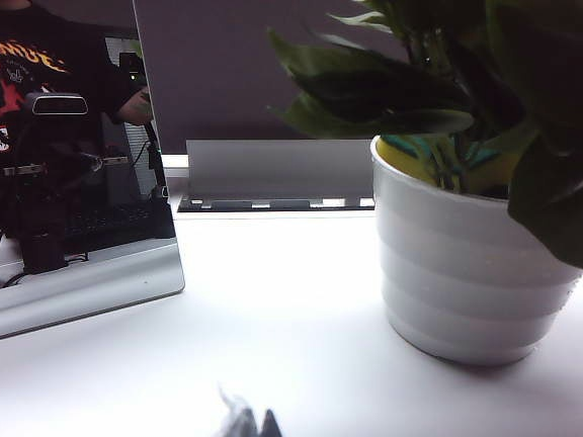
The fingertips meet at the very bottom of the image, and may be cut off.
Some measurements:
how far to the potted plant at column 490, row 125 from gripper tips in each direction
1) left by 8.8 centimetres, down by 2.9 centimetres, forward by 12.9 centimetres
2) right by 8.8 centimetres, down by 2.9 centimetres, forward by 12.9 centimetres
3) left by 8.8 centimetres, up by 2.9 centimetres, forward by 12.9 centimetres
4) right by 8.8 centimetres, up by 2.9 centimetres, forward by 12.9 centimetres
4
